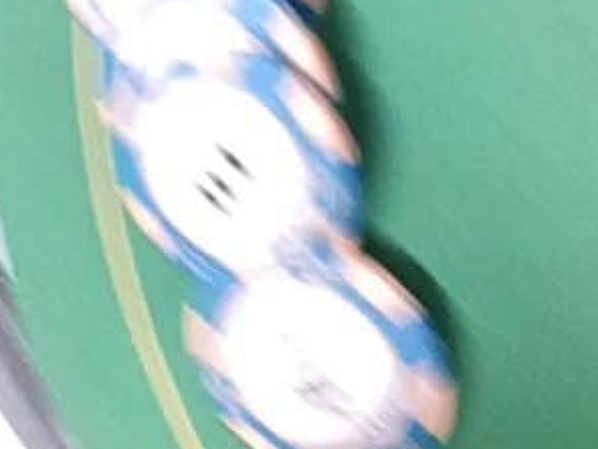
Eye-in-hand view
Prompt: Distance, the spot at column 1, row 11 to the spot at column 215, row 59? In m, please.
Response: 0.070 m

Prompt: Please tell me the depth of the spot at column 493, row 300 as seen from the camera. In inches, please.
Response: 3.7 in

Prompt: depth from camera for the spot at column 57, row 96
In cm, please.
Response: 12.9 cm

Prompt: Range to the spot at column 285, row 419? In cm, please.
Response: 10.4 cm

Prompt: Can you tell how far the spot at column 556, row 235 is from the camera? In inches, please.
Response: 3.5 in

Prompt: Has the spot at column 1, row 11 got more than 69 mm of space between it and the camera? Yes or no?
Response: yes

